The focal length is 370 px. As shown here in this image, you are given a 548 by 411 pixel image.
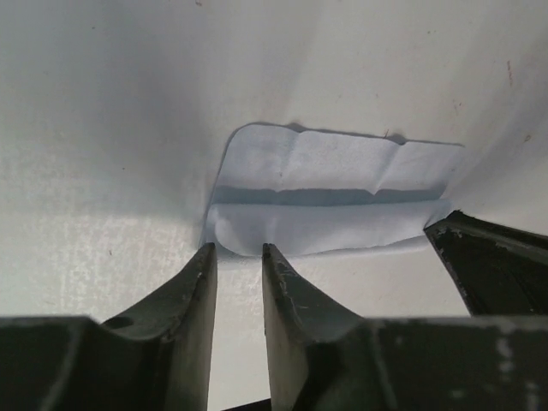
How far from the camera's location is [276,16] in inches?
4.57

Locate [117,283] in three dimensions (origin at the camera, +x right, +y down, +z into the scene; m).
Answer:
(-0.069, 0.035, 0.156)

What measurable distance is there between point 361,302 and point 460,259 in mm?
85

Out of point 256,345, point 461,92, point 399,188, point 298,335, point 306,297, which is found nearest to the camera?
point 298,335

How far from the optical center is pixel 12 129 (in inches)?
4.00

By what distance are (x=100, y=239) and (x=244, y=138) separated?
6.8 cm

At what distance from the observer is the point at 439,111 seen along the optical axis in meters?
0.17

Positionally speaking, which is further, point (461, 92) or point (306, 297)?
point (461, 92)

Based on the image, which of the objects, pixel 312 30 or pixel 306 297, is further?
pixel 312 30

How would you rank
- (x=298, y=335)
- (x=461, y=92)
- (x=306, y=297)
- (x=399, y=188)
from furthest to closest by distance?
(x=399, y=188) > (x=461, y=92) > (x=306, y=297) > (x=298, y=335)

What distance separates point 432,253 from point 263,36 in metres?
0.20

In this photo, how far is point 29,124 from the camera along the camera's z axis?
10.3 cm

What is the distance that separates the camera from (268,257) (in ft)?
0.41

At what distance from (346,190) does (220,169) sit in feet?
0.22

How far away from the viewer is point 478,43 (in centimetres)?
15.9

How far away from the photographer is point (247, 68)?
0.402 feet

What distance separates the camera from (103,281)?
152mm

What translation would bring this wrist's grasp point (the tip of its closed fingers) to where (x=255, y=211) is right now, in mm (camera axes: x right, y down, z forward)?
(6, -15, 15)

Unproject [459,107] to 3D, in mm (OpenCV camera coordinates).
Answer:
(86, -46, 179)

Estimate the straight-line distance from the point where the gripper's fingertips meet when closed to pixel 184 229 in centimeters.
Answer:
2.5

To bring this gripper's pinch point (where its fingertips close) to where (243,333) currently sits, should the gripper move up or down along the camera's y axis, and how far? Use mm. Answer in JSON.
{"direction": "down", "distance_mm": 61}

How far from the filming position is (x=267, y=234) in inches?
6.87

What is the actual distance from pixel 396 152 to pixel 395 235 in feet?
0.20

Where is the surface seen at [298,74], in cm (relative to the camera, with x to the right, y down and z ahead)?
(0.8, -4.7, 13.2)

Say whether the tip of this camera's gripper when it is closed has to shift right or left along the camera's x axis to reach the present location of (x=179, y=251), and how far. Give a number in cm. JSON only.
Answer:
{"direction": "left", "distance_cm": 2.7}

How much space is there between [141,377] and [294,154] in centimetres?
11.7
